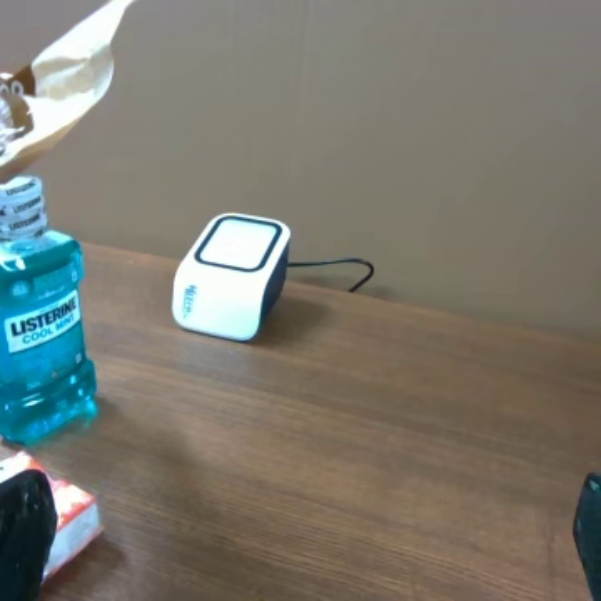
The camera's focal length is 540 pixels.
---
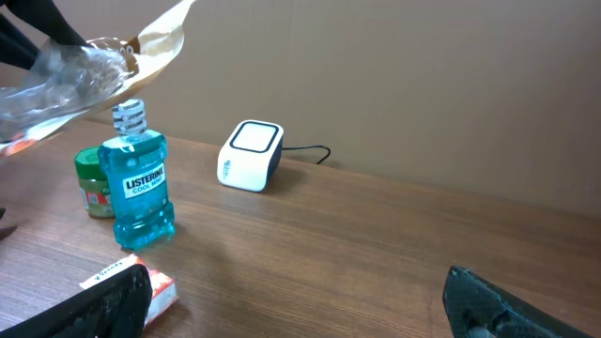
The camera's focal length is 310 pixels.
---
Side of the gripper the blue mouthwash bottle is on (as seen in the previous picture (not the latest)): left
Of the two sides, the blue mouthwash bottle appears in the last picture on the left.
